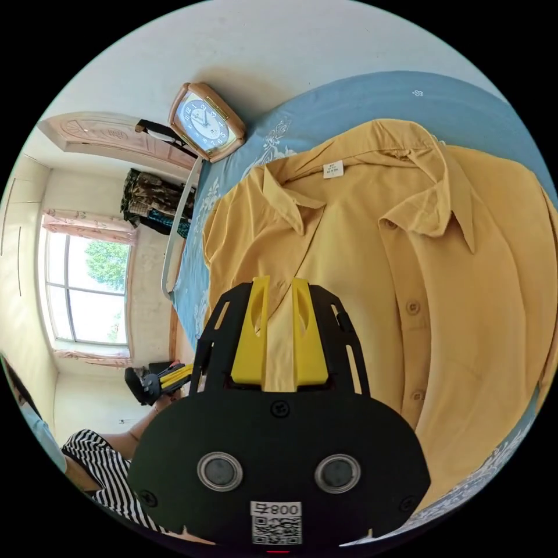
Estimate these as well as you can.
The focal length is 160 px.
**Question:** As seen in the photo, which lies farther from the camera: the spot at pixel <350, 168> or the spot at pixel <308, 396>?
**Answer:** The spot at pixel <350, 168>

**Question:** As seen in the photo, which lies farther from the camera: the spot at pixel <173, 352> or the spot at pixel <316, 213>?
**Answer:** The spot at pixel <173, 352>

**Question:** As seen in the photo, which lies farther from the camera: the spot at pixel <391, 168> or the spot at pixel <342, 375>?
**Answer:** The spot at pixel <391, 168>

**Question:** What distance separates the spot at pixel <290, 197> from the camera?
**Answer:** Approx. 0.252 metres

